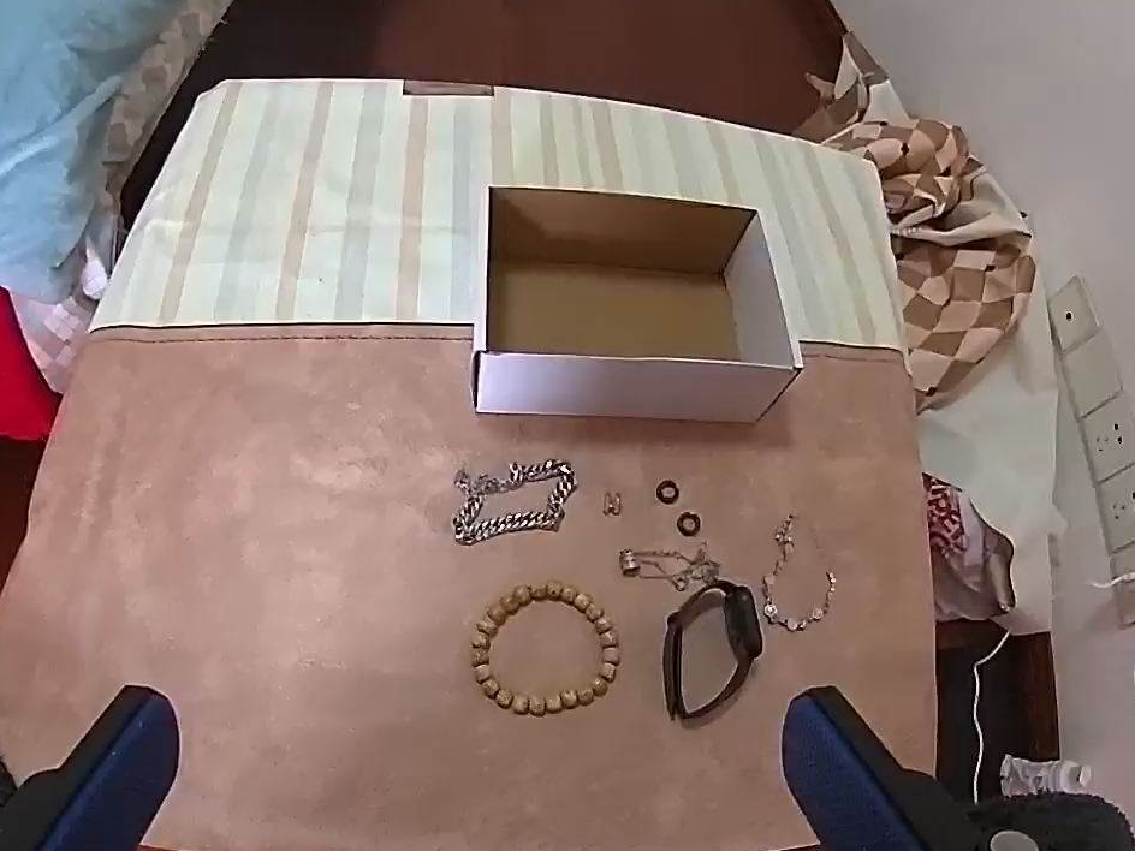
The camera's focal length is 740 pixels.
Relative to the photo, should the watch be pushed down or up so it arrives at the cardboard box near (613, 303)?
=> up
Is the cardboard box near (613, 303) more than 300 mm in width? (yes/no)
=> no
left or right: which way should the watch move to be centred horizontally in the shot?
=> left
